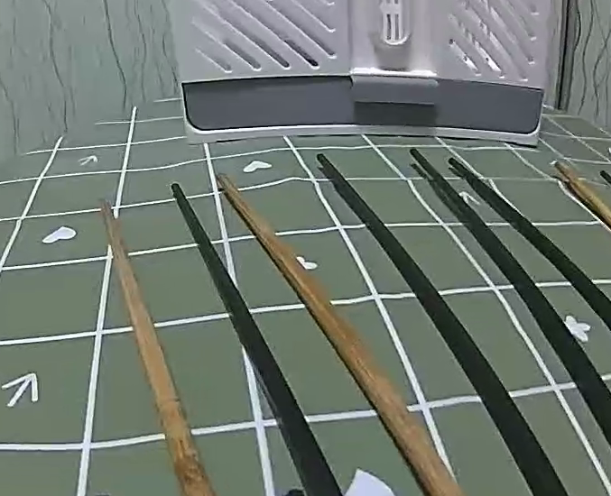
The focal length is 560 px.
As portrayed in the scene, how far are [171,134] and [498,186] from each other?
0.680 ft

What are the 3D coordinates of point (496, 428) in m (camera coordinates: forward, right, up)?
(0.149, 0.057, -0.049)

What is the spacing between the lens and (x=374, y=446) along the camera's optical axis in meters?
0.14

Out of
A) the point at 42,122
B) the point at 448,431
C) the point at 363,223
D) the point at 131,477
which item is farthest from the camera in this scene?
the point at 42,122

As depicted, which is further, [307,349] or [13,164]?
[13,164]

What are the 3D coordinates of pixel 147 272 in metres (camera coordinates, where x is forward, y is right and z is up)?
(0.209, -0.061, -0.009)

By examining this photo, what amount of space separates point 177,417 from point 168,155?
0.697ft

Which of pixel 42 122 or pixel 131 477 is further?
pixel 42 122

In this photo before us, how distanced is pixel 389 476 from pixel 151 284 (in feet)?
0.38

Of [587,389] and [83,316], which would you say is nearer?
[587,389]

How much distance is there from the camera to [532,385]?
16.4 cm

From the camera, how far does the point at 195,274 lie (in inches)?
8.19

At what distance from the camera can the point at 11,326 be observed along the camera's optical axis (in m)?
0.18

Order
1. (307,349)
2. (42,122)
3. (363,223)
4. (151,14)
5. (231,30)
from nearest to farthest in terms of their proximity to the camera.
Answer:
1. (307,349)
2. (363,223)
3. (231,30)
4. (151,14)
5. (42,122)

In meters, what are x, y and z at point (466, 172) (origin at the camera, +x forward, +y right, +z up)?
(0.294, 0.088, 0.044)

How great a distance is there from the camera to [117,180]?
29.3 centimetres

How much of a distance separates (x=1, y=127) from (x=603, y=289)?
2.610 ft

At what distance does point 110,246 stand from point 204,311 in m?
0.07

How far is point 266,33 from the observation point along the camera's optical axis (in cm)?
31.3

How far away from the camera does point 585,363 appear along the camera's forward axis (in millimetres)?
173

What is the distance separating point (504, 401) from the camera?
0.16 meters

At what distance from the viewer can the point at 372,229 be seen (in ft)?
0.78

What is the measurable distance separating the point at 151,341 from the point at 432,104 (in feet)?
0.81
